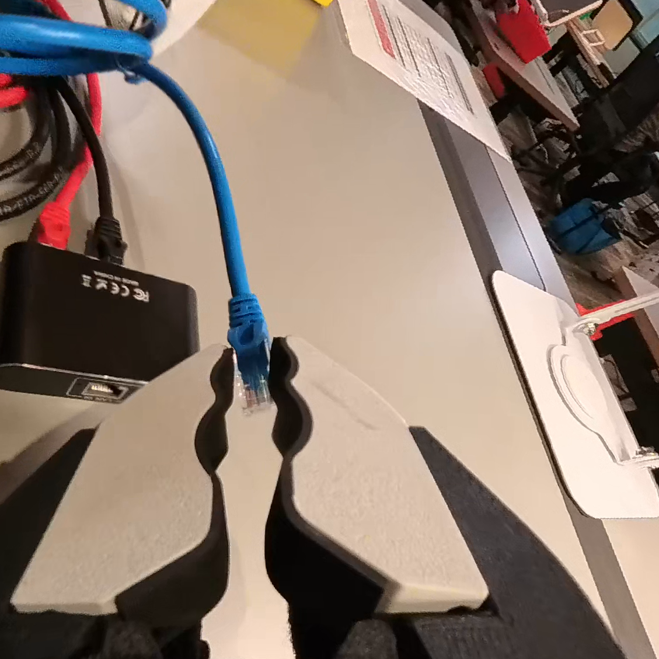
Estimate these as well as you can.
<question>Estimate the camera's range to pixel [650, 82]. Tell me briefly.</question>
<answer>Roughly 3.576 metres from the viewpoint.</answer>
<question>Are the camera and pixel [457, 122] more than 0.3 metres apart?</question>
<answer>Yes</answer>
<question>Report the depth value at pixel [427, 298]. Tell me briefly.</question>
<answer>0.375 metres.</answer>
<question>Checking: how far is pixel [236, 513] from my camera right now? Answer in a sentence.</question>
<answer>I'd estimate 0.184 metres.</answer>
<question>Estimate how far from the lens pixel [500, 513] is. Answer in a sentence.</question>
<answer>I'd estimate 0.079 metres.</answer>
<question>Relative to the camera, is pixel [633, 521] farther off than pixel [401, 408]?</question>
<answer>Yes</answer>
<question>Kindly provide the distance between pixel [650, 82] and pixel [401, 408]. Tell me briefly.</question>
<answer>approx 4.134 metres</answer>
